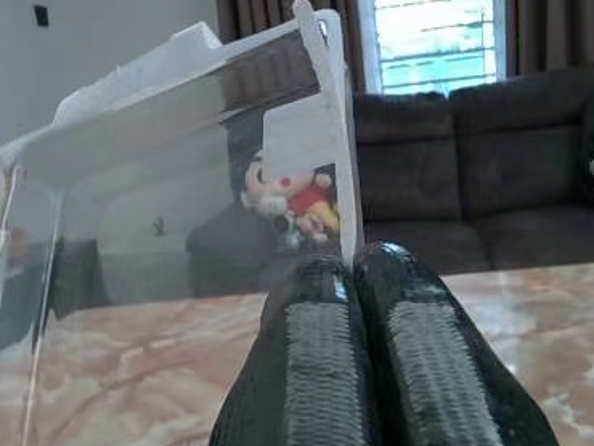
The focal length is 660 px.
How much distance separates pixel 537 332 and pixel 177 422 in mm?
330

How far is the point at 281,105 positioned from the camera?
0.492ft

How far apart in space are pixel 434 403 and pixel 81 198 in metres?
0.145

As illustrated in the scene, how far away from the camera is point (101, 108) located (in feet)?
0.546

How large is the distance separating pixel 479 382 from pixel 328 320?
1.6cm

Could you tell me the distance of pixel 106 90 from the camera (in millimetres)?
167

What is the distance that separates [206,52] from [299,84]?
0.023m

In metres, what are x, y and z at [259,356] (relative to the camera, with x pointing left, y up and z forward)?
(0.004, -0.013, 0.066)

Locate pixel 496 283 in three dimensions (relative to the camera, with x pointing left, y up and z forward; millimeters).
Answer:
(-226, -68, 739)

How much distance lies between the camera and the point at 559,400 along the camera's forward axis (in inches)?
18.76

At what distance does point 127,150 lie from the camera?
173 millimetres

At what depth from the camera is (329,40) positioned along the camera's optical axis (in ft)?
0.452

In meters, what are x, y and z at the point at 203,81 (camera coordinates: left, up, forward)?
(0.022, 0.034, 0.155)

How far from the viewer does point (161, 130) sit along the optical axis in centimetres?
16.7

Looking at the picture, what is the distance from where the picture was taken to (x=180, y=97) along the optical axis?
15.9 centimetres

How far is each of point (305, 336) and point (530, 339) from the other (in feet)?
1.848

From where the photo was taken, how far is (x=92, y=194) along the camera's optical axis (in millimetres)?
182

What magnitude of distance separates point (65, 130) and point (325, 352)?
131mm
